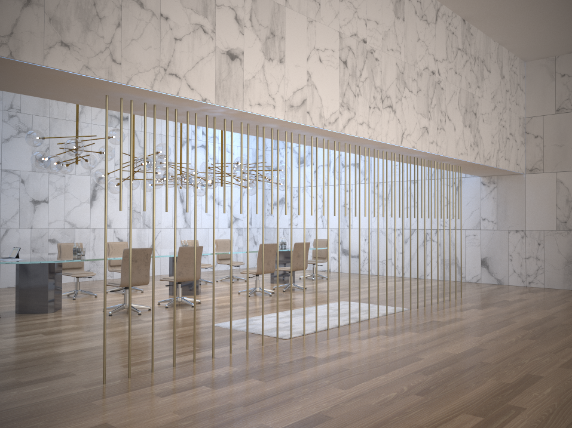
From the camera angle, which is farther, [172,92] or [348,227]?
[348,227]

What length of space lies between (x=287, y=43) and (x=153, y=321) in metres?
3.28

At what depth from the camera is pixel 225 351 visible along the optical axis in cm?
561

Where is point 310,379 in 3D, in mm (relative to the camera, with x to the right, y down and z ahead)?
(213, 1444, 4602)

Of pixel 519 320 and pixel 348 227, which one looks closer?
pixel 519 320

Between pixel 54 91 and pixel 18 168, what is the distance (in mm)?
7775

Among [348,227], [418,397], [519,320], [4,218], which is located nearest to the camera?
[418,397]

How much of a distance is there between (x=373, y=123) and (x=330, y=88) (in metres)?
0.99

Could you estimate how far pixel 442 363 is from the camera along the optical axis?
516cm

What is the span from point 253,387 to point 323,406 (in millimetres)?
702

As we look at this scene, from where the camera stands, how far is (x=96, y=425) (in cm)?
353

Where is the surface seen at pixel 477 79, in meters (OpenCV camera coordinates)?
(3.53, -2.50, 9.81)

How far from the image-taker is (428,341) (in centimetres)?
614

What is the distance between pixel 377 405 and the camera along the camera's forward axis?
13.0 feet

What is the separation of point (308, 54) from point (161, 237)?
9082 millimetres

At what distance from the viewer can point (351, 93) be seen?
6.77 metres

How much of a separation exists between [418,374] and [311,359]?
1.07 meters

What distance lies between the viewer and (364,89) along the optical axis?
699cm

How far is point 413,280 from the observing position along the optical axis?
1302 cm

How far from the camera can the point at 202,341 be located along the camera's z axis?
6.09 metres

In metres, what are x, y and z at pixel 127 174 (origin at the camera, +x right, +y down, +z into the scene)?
(-3.99, -0.99, 13.36)

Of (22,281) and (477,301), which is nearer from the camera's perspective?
(22,281)

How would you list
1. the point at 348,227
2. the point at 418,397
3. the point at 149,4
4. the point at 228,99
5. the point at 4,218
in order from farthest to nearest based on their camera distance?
the point at 348,227 → the point at 4,218 → the point at 228,99 → the point at 149,4 → the point at 418,397
